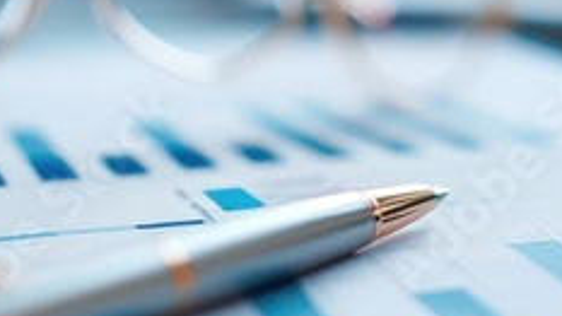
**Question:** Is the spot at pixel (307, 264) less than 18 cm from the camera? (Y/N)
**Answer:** N.

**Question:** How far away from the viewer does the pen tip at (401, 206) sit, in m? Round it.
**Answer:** 0.31 m.

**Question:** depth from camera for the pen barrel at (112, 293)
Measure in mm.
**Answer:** 266 mm.

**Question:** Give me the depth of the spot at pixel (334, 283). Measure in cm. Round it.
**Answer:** 29 cm.

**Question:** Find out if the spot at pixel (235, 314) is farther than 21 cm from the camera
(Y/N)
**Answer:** Y.

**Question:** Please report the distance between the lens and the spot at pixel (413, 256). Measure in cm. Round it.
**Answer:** 30 cm.

